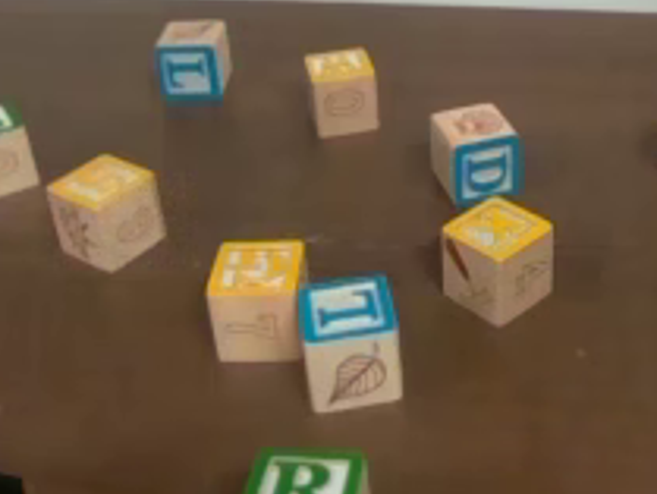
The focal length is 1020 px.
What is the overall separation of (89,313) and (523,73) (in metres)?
0.26

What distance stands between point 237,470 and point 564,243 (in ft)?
0.53

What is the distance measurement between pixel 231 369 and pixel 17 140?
0.17 m

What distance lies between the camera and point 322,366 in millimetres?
337

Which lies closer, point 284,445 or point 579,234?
point 284,445

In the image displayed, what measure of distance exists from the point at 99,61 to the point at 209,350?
0.27 m

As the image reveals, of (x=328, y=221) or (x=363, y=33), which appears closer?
(x=328, y=221)

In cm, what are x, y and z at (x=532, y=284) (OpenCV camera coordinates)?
(7.6, 1.4, 37.5)

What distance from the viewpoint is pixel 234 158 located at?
1.614 feet

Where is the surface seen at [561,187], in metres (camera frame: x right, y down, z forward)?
(0.104, -0.026, 0.445)

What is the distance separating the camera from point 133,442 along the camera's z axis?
1.151 ft

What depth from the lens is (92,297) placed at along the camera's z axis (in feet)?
1.36

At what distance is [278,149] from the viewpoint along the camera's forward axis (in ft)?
1.62

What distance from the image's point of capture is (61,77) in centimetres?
57.9

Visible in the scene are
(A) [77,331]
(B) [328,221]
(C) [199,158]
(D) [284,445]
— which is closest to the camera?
(D) [284,445]

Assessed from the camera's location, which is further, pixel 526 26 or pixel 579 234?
pixel 526 26

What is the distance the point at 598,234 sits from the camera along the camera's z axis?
1.358 ft

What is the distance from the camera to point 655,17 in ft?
1.92

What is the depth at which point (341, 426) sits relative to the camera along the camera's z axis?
34.4cm

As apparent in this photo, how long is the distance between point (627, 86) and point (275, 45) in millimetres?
205

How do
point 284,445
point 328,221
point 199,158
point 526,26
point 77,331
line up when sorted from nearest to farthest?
1. point 284,445
2. point 77,331
3. point 328,221
4. point 199,158
5. point 526,26

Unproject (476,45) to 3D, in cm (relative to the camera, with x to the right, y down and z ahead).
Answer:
(8.5, -11.4, 56.9)

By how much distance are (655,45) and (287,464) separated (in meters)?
0.37
